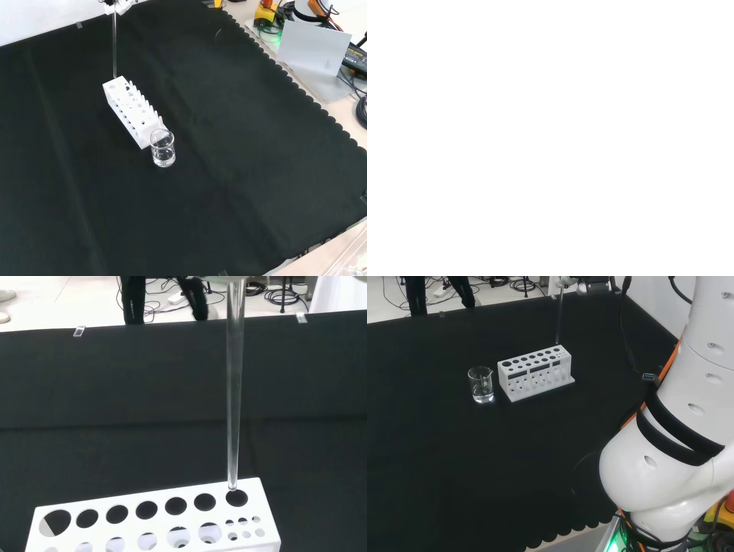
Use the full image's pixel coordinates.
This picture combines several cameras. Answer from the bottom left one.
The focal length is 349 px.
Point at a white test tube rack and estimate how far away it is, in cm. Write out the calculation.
Location: (148, 523)
Edges: (34, 514), (272, 514)
Span in the image = 272 − 34 = 238 px
Physical span ≈ 23.5 cm
Depth = focal length × physical span ÷ span in the image = 349 × 23.5 ÷ 238 = 34.5 cm
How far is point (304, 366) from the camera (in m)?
0.66
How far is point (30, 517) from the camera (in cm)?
44.6
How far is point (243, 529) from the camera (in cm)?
33.2
